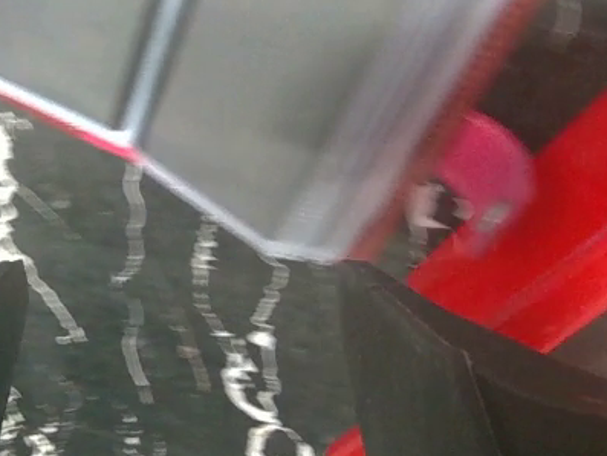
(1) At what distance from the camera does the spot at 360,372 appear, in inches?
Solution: 5.3 in
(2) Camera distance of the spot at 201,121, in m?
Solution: 0.187 m
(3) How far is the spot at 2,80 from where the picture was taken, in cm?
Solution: 20.1 cm
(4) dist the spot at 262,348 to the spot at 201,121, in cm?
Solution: 9.8 cm
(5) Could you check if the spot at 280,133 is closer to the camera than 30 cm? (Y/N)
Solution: Y
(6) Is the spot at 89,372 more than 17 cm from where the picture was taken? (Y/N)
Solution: Y
